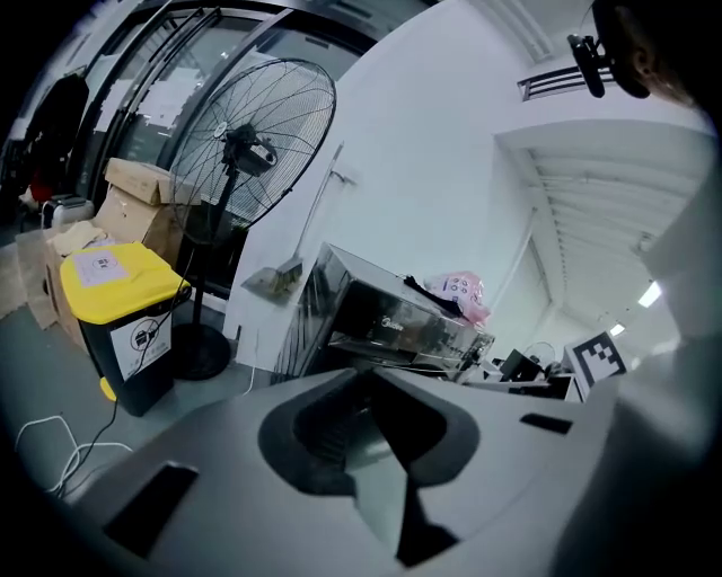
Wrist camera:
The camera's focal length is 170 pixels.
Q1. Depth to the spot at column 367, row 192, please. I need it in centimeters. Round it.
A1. ~89 centimeters

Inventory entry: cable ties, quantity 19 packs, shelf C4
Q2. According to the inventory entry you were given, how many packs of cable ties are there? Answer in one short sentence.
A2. There are 19 packs of cable ties.

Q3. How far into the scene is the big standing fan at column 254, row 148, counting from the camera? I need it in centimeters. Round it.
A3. ~44 centimeters

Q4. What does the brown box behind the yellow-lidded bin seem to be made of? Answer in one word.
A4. Cardboard

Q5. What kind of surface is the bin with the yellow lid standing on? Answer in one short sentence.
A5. It is standing on a smooth grey floor.

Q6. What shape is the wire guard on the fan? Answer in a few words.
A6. Round, like a disc

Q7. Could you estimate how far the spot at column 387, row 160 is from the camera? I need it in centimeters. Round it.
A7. ~85 centimeters

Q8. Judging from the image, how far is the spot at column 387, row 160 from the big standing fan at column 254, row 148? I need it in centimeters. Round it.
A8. ~72 centimeters

